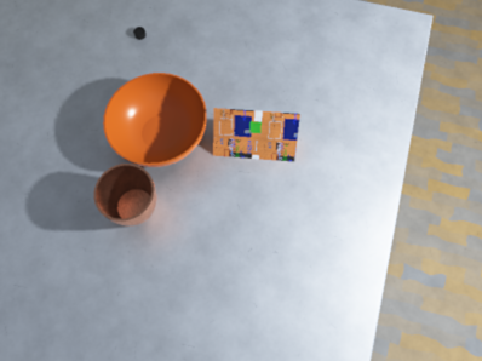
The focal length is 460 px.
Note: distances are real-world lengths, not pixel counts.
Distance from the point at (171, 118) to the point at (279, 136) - 19.1 centimeters
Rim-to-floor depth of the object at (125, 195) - 7.2 centimeters
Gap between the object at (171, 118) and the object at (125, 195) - 0.8 centimeters
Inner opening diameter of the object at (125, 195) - 8.2 centimeters
